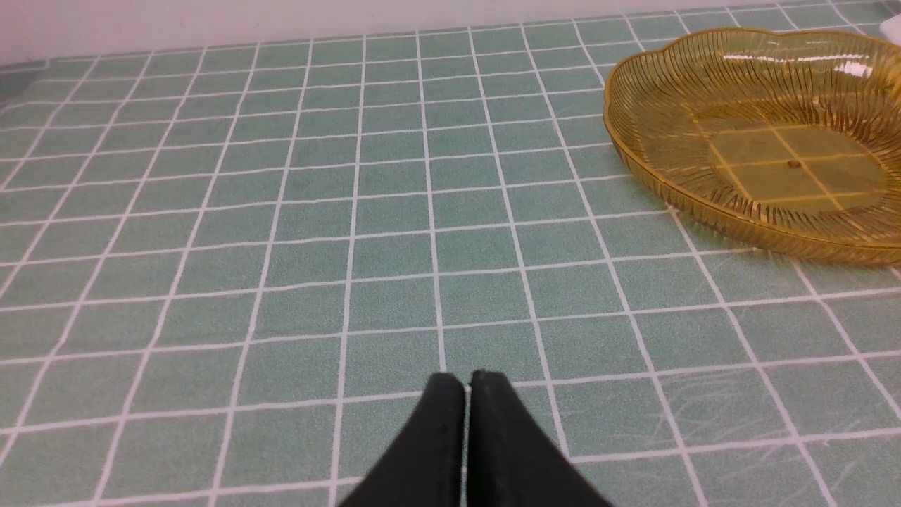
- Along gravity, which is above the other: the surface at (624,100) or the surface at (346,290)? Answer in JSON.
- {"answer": "surface at (624,100)"}
